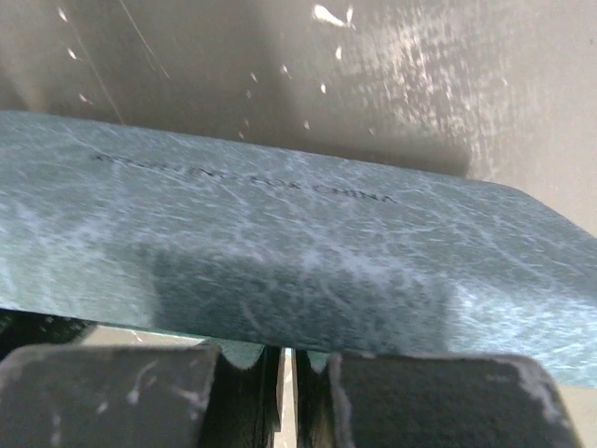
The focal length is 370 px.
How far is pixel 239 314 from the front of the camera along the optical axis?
0.067 metres

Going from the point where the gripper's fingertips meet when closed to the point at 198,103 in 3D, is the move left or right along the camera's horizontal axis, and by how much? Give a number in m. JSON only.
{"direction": "left", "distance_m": 0.030}

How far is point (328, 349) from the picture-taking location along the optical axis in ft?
0.231

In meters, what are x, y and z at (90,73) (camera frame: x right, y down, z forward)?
(-0.069, -0.051, 0.120)

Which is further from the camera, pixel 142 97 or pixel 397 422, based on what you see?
pixel 142 97

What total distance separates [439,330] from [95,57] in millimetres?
129

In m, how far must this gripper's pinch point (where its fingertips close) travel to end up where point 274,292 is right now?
0.085

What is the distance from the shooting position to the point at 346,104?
4.86 inches

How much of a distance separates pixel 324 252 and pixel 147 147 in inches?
2.39

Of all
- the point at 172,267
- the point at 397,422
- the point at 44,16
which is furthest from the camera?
the point at 44,16

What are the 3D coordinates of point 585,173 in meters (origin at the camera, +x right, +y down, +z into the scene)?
(0.105, -0.020, 0.132)

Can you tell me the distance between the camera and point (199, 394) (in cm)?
3.3

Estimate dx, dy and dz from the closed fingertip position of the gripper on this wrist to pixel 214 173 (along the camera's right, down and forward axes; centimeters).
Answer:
(-1.7, -3.3, -5.9)

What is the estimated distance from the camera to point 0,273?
0.061 m

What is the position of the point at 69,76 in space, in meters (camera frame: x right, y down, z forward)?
(-0.077, -0.051, 0.121)

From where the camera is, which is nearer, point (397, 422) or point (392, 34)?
point (397, 422)

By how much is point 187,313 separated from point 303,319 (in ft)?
0.069

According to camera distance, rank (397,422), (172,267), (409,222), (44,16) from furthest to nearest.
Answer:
1. (44,16)
2. (409,222)
3. (172,267)
4. (397,422)

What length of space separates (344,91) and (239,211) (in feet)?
0.226

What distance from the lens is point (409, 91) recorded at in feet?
0.398

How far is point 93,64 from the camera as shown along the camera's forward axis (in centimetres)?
11.9

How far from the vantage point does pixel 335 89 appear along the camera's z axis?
12.1 cm

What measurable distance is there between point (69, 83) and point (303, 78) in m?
0.079

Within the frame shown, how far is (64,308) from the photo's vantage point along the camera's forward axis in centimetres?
6.5

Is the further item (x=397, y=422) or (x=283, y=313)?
(x=283, y=313)

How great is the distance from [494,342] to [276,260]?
0.043 meters
